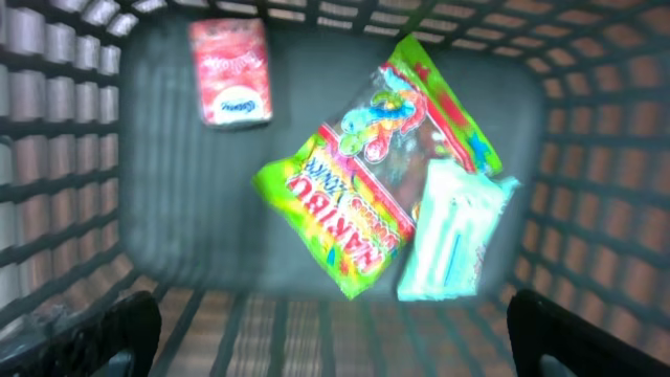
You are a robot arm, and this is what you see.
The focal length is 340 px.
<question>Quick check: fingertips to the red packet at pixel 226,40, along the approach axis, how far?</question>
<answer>19.8 centimeters.</answer>
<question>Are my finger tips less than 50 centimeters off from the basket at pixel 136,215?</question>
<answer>Yes.</answer>
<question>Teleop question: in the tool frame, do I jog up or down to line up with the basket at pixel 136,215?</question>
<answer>Down.</answer>
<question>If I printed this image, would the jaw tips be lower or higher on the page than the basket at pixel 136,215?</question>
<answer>Lower.</answer>
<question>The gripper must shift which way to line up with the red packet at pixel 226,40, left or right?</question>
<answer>Left.</answer>
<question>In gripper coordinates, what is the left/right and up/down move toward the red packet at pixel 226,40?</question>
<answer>8.0 centimeters to the left, 6.1 centimeters up.</answer>
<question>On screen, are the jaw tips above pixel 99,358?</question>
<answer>Yes.</answer>
